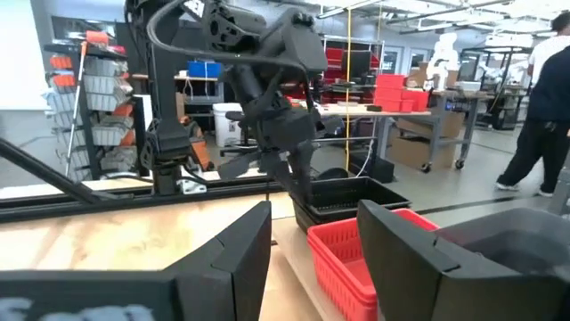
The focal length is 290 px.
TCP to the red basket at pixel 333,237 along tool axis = 21cm
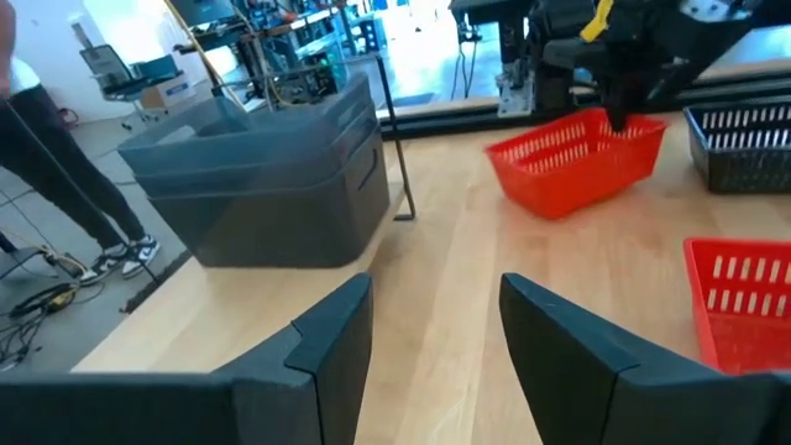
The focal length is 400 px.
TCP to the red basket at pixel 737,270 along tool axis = 13cm
